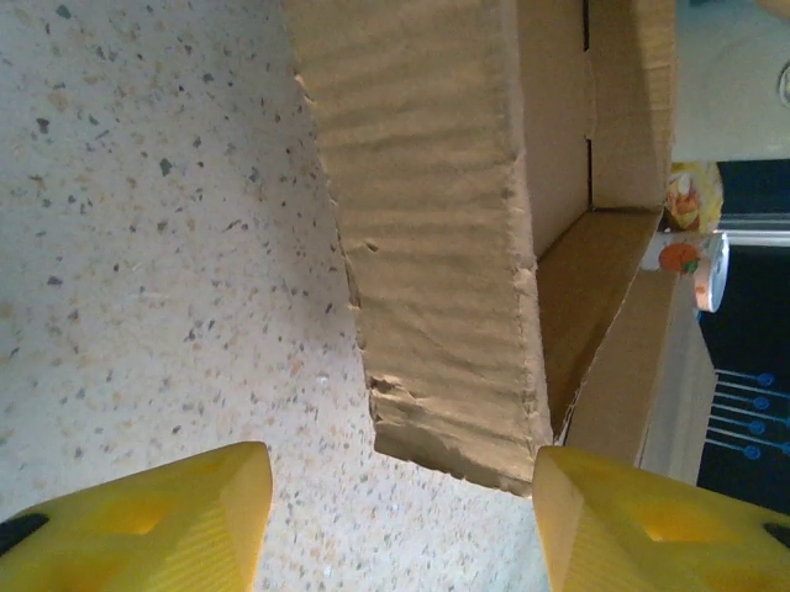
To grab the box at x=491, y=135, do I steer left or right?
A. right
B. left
A. right
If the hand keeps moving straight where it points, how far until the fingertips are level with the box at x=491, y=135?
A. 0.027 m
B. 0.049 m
A. 0.027 m
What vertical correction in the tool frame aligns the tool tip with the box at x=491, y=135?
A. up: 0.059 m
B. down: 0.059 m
A. up: 0.059 m
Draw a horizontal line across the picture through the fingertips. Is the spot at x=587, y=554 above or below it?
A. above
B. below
B. below
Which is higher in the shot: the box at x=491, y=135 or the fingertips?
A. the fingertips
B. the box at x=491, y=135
B. the box at x=491, y=135
